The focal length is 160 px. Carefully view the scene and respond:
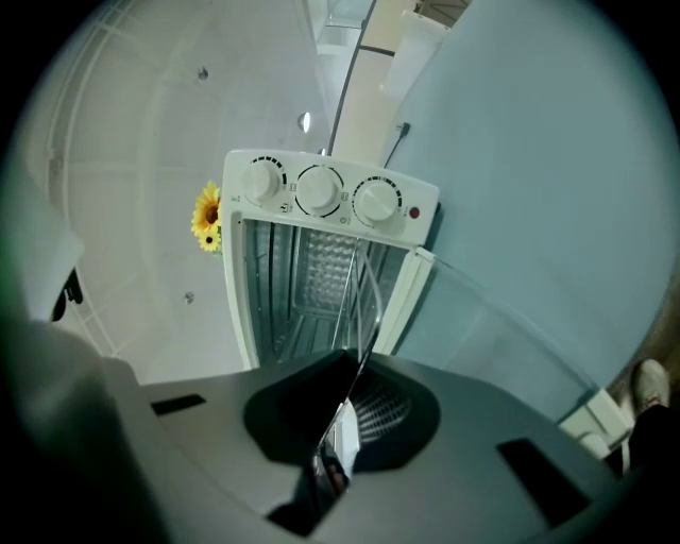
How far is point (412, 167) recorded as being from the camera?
1.042 feet

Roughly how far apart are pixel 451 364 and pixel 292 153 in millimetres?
251

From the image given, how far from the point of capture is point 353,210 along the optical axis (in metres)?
0.159

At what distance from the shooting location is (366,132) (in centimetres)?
59.9

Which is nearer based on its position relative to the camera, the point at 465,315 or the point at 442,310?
the point at 465,315

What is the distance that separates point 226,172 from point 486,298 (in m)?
0.281

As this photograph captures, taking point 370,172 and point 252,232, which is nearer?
point 370,172

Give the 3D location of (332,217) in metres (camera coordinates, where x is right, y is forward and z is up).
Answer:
(-0.015, 0.163, 0.054)

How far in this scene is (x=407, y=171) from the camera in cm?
34.7

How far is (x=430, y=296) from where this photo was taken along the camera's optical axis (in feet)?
0.579

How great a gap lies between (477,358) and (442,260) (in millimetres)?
111

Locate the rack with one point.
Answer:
(366, 281)

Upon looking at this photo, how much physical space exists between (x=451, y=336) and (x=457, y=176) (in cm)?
18.9

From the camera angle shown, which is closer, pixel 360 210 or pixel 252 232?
pixel 360 210

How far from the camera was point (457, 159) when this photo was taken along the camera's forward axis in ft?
0.542

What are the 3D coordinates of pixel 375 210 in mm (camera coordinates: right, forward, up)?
(29, 152, 57)

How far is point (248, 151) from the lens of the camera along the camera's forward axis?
0.431 ft

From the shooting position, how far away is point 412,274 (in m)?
0.178
